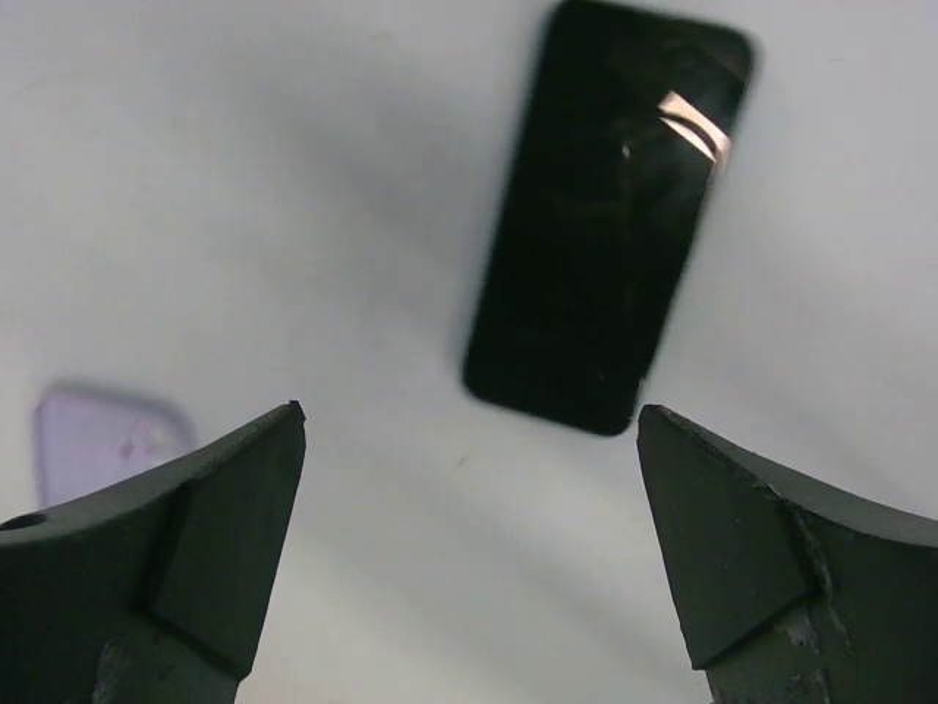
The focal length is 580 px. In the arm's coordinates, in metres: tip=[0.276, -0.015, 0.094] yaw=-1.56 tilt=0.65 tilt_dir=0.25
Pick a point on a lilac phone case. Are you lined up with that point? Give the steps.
Lilac phone case: at (98, 439)
Where the gripper would land if lowered vertically: (508, 350)
Error right in the image ~ -0.195 m
Error up in the image ~ -0.051 m
Image right, in the arm's axes = (cos(yaw), sin(yaw)) = (cos(-1.56), sin(-1.56)) = (0.011, -1.000)
Image up, in the arm's axes = (-sin(yaw), cos(yaw)) = (1.000, 0.011)
Move = error right * image right + error up * image up = -0.195 * (0.011, -1.000) + (-0.051) * (1.000, 0.011) = (-0.053, 0.194) m
New position = tip + move = (0.276, -0.015) + (-0.053, 0.194) = (0.223, 0.179) m
Distance to move = sqrt((-0.053)**2 + 0.194**2) = 0.201 m
Lined up (within 0.02 m)? 0.201 >= 0.02, so no
